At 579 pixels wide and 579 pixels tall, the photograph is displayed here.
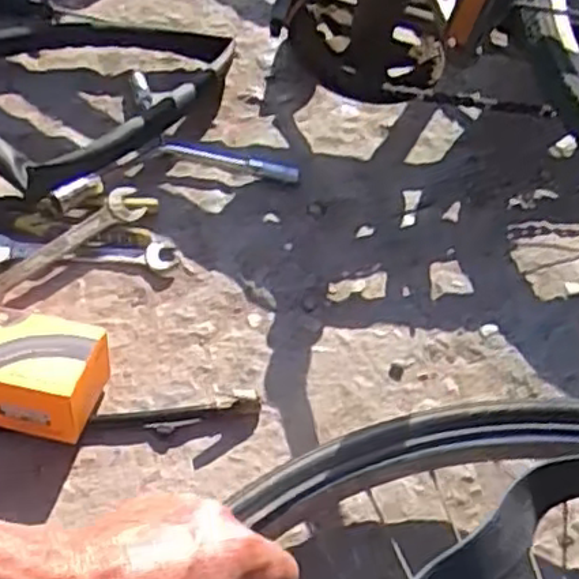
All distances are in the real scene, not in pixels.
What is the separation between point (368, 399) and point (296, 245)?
177 millimetres

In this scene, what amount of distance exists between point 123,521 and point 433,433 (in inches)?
9.21

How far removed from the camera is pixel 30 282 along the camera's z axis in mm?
695

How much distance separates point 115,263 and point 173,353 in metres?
0.113

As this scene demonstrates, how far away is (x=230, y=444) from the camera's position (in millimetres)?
608

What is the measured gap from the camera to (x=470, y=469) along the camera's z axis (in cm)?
59.9

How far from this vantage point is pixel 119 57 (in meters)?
0.937

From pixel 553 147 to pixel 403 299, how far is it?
0.290 m

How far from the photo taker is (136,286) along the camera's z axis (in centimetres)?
70.9

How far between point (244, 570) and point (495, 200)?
53.9 centimetres

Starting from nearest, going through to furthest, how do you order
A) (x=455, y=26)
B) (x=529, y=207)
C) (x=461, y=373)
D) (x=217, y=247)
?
(x=455, y=26)
(x=461, y=373)
(x=217, y=247)
(x=529, y=207)

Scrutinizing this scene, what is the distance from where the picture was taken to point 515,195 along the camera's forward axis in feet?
2.750

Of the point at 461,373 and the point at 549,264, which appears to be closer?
the point at 461,373

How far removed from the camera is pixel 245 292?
709 millimetres

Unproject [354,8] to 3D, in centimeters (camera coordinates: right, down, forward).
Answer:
(6.3, -27.2, 81.4)

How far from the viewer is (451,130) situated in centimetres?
90.3

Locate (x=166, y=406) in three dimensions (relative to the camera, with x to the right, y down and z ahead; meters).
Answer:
(-0.096, 0.092, 0.633)

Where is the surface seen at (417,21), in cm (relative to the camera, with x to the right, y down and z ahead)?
(12.3, -25.8, 81.0)

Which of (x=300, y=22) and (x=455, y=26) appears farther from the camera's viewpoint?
(x=300, y=22)

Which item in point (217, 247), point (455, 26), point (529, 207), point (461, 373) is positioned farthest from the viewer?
point (529, 207)

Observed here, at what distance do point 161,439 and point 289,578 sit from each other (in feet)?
0.718

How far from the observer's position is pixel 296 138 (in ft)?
2.897
